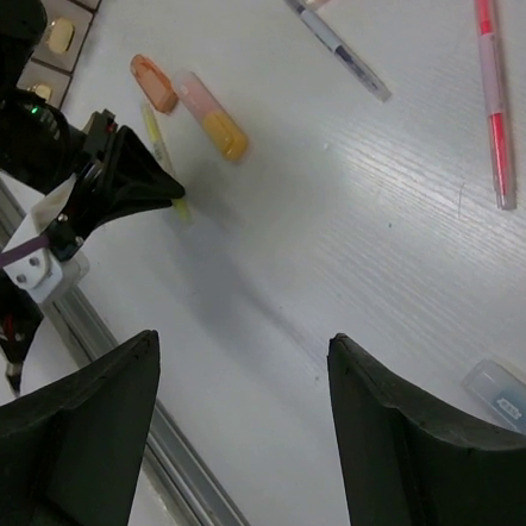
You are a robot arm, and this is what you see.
### How far must I translate sideways so my jaws align with the blue-grey pen seen at x=325, y=35? No need to be exact.
Right: 5 centimetres.

### Tell me if the tool tip is pointed at the yellow cap seen at x=219, y=125 with no more than 4.8 centimetres of miss. Return a boolean.
False

### Would the hand remain short of the pink-red pen seen at x=502, y=155 following a 10 centimetres forward move along its axis? Return a boolean.
True

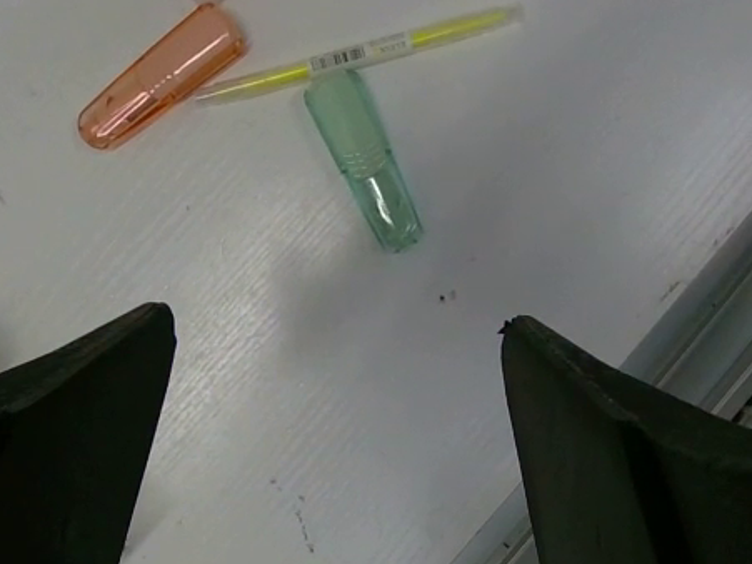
### How far must I translate sideways so my jaws align with the thin yellow pen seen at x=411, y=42? No need to be exact.
Right: 3 centimetres.

### Would the hand remain short of the thin yellow pen following a 10 centimetres forward move along its axis? Return a boolean.
True

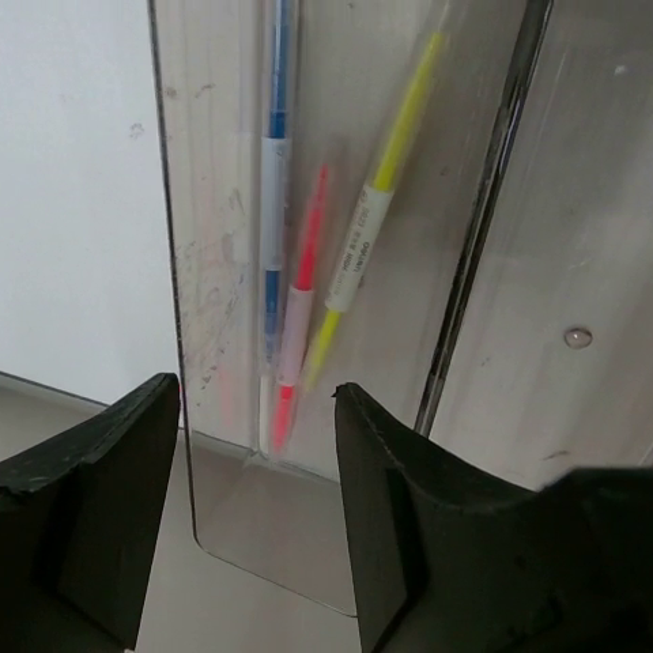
### How far must I translate sideways so my jaws align with the yellow pen? No need to be exact.
Right: 4 centimetres.

### Would the hand remain short of the yellow pen following a 3 centimetres forward move along its axis? Return a boolean.
True

